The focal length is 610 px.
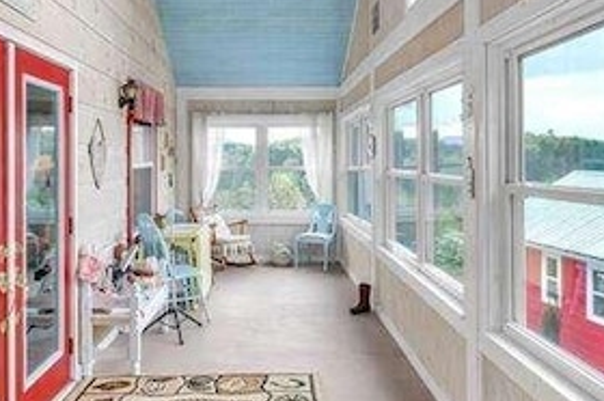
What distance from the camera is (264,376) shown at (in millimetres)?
3744

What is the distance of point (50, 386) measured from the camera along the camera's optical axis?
10.5 ft

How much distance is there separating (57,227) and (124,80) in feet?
5.71

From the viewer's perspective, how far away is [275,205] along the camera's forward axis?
798cm

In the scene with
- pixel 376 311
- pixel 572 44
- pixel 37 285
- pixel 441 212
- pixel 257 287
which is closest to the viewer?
pixel 572 44

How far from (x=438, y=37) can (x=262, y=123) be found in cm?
472

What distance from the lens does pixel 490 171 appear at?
2.56 meters

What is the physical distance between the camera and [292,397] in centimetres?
342

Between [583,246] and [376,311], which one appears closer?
[583,246]

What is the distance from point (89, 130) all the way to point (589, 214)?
290cm

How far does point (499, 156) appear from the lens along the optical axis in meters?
2.53

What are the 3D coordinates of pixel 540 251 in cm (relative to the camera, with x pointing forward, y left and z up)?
(238, -89, -18)

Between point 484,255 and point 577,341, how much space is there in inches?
22.4

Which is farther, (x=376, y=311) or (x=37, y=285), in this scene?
(x=376, y=311)

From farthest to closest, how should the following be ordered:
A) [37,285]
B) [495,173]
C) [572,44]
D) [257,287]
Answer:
1. [257,287]
2. [37,285]
3. [495,173]
4. [572,44]

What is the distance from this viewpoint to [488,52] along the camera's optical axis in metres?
2.55

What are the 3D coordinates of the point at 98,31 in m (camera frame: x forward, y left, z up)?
(3.93, 1.37, 1.15)

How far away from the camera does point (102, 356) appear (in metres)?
4.07

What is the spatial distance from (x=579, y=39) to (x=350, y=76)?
472 cm

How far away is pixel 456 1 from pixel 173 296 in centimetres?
299

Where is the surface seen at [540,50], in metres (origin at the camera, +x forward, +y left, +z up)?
(2.29, -0.89, 0.57)

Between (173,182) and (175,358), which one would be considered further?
(173,182)

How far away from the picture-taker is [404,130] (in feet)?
15.1
